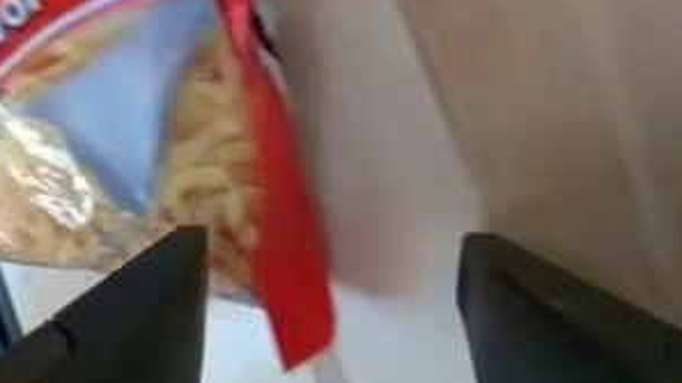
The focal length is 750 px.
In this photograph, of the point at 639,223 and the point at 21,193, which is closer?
the point at 639,223

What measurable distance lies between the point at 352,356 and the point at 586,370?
6.4cm

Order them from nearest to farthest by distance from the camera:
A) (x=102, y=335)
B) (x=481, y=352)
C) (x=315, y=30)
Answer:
1. (x=102, y=335)
2. (x=481, y=352)
3. (x=315, y=30)

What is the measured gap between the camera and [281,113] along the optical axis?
110mm

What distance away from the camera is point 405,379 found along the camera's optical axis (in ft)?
0.424

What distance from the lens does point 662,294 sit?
0.333ft

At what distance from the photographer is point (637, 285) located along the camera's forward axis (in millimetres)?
103

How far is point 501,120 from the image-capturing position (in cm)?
10.7

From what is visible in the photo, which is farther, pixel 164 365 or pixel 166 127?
pixel 166 127

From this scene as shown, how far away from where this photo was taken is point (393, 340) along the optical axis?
0.422ft

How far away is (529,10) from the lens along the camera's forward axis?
0.100 m

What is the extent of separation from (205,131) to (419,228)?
3.7 centimetres

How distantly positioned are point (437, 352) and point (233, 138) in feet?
0.159

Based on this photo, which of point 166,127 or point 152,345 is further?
point 166,127

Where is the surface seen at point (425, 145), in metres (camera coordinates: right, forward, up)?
(0.013, 0.115, 0.007)

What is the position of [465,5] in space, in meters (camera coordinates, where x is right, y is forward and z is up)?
(0.017, 0.105, 0.026)

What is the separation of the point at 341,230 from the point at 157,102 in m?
0.040

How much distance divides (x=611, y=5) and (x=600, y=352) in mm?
45

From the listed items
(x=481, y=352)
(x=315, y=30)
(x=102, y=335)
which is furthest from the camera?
(x=315, y=30)

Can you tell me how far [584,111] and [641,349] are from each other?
0.123ft

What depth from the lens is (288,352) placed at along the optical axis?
0.119 m

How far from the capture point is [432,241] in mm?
119

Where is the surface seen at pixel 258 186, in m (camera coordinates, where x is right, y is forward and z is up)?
(-0.012, 0.110, 0.001)
